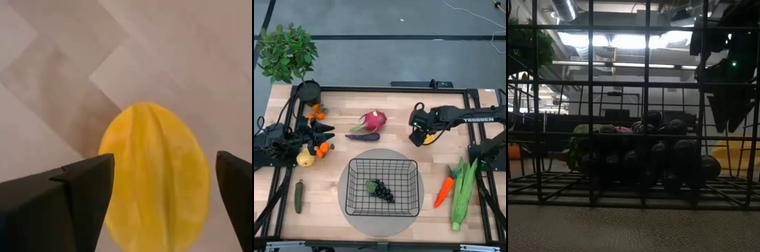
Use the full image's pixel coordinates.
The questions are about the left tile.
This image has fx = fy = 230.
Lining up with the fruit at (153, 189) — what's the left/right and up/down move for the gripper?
Left by 0.4 centimeters and down by 2.1 centimeters
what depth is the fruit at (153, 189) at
Approx. 12.6 centimeters
